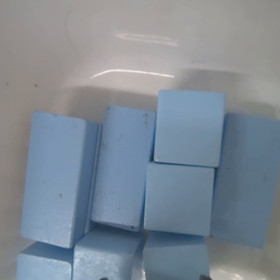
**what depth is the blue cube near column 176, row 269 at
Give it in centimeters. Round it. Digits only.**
10

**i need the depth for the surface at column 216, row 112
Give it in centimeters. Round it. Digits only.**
10

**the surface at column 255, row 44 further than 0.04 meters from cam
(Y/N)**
Y

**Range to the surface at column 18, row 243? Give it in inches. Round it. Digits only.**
5

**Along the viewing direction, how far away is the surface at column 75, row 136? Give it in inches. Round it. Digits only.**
4

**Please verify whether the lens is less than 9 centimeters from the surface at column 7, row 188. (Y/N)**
N

